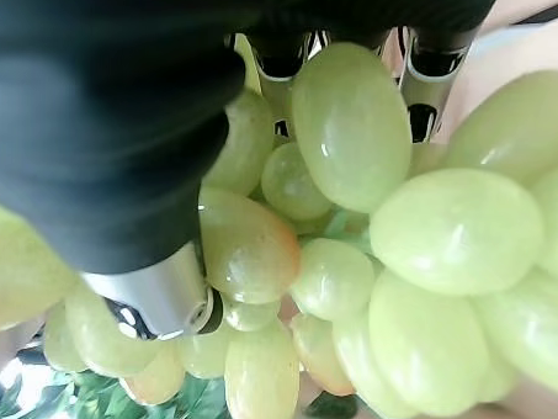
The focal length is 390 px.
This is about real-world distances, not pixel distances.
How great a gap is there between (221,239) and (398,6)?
6.0 centimetres

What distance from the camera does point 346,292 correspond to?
0.317 feet

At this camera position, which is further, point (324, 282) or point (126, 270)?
point (324, 282)

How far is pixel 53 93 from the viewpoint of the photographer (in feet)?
0.14

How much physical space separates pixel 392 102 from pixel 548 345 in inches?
2.31

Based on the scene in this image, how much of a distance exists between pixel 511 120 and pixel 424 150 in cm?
2.1

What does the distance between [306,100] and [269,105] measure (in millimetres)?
29

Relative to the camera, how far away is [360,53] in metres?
0.08

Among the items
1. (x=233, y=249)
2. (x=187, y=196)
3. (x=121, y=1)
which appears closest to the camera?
(x=121, y=1)

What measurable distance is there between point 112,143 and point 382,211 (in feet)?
0.19

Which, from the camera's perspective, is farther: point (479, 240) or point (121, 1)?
point (479, 240)

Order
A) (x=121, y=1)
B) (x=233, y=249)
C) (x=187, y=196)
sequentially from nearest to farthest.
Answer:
(x=121, y=1), (x=187, y=196), (x=233, y=249)

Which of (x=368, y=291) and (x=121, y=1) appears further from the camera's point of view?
(x=368, y=291)

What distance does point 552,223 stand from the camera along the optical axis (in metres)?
0.07

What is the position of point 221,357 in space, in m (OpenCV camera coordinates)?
(-0.019, 0.048, 0.123)

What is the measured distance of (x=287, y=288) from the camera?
9.8cm

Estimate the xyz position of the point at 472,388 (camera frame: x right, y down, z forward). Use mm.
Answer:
(43, 40, 82)

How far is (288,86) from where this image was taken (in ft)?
0.38

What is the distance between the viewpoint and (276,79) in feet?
0.38

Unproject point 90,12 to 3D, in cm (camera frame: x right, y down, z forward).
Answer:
(-1.9, -2.0, 4.2)

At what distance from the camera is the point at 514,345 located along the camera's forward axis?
0.261 feet

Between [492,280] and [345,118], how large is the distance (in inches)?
1.70

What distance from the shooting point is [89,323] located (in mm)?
99
